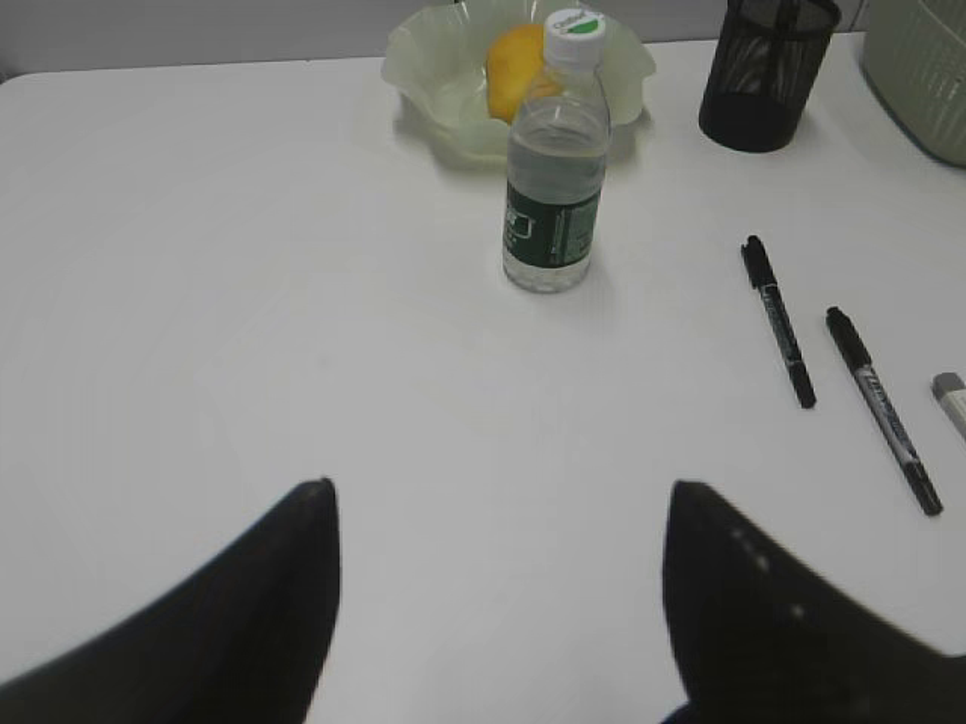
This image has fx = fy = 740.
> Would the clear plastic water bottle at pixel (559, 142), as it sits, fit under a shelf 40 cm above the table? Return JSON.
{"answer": true}
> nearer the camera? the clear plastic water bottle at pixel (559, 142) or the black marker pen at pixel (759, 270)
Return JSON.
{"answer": "clear plastic water bottle"}
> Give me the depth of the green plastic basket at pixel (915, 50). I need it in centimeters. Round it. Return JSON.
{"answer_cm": 60}
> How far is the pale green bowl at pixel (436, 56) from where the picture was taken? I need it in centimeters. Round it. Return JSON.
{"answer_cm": 63}
